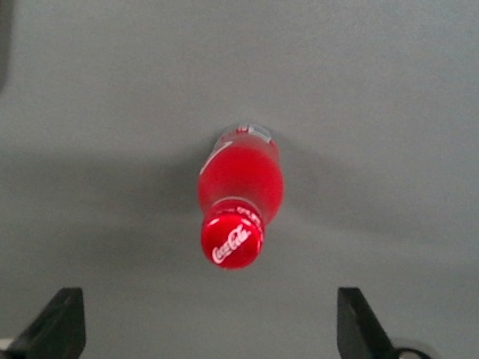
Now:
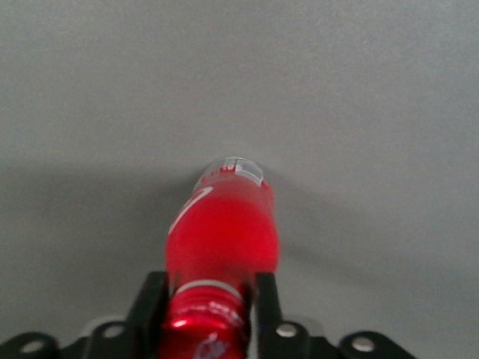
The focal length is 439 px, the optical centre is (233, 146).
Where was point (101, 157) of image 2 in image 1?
[135, 122]
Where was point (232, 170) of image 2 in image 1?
[246, 131]
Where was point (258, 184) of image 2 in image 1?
[267, 142]
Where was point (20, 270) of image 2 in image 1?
[67, 218]
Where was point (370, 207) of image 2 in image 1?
[359, 164]
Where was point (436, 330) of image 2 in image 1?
[413, 266]
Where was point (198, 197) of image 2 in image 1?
[221, 148]
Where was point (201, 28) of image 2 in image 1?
[219, 14]
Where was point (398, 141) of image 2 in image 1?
[383, 109]
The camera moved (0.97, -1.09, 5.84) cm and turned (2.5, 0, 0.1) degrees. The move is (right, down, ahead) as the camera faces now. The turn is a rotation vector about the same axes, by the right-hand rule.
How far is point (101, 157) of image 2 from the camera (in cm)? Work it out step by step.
In image 1: (135, 122)
Lens distortion: small
Corrected for the turn = (135, 122) rotated by (-2.5, 0, -0.1) degrees = (135, 141)
Disparity in x = 135 - 101 = 34 px
Pixels from centre = 135 - 233 = -98 px
Depth = (focal length * move right - pixels from centre * move ahead) / disparity = (439 * 0.97 - (-98) * 5.84) / 34 = (425.83 - (-572.32)) / 34 = 998.15 / 34 = 29.4 cm
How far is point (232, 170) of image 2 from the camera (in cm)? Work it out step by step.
In image 1: (246, 131)
Lens distortion: small
Corrected for the turn = (246, 131) rotated by (-2.5, 0, -0.1) degrees = (246, 150)
Disparity in y = 150 - 170 = -20 px
Pixels from centre = 150 - 146 = 4 px
Depth = (focal length * move down - pixels from centre * move ahead) / disparity = (439 * (-1.09) - 4 * 5.84) / (-20) = (-478.51 - 23.36) / (-20) = -501.87 / (-20) = 25.1 cm
